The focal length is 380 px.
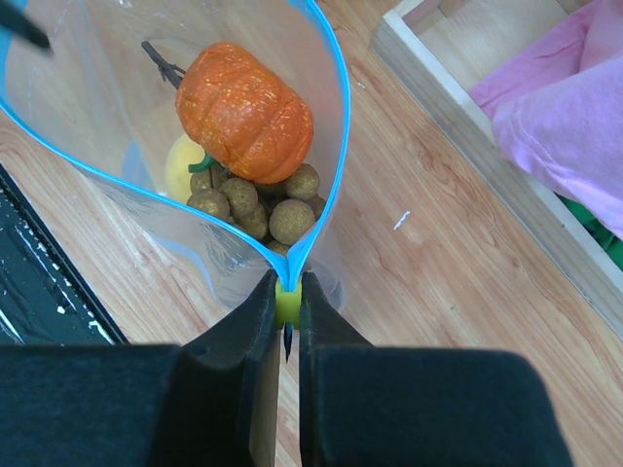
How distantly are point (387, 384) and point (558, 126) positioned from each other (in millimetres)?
219

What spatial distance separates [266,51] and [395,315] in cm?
31.5

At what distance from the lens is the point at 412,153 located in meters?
0.416

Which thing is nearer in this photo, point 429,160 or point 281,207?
point 281,207

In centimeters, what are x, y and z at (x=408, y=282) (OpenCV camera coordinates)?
(10.5, 5.5, 39.9)

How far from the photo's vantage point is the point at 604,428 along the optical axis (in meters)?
0.402

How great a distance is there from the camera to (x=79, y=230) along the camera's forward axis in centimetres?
37.1

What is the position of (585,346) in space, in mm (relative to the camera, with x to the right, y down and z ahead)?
(303, 127, 410)

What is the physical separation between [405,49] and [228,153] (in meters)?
0.277

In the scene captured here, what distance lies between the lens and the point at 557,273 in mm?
416

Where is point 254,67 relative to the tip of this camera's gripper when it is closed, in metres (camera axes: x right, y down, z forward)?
(-0.020, -0.098, 0.033)

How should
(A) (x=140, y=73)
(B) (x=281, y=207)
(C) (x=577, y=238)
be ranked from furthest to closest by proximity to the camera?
(A) (x=140, y=73)
(C) (x=577, y=238)
(B) (x=281, y=207)

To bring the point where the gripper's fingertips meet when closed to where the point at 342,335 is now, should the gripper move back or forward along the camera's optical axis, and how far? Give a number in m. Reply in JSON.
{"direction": "back", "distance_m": 0.065}

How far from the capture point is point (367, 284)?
394 millimetres

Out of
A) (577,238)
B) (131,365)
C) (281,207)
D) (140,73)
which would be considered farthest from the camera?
(140,73)

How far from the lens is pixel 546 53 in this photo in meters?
0.435

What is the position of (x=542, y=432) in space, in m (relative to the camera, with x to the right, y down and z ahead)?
(0.018, 0.016, 0.029)

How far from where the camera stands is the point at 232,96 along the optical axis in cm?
17.6

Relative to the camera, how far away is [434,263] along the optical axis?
1.326ft

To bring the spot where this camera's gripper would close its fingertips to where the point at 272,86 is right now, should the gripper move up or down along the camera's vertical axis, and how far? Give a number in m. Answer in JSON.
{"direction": "up", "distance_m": 0.088}

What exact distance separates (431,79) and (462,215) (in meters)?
0.147

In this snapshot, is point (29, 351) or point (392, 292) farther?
point (392, 292)

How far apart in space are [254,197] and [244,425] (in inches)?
6.06

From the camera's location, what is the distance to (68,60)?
1.275 feet

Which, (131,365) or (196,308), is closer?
(131,365)

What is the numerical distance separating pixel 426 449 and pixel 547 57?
534mm

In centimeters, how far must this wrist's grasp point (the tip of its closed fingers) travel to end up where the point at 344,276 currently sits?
24.8
